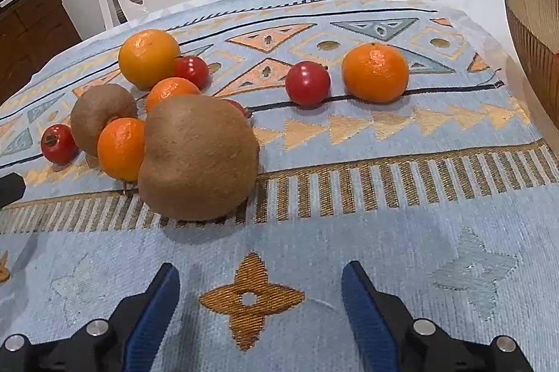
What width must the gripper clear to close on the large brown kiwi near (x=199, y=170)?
about 52 millimetres

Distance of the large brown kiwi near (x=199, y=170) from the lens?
about 125 millimetres

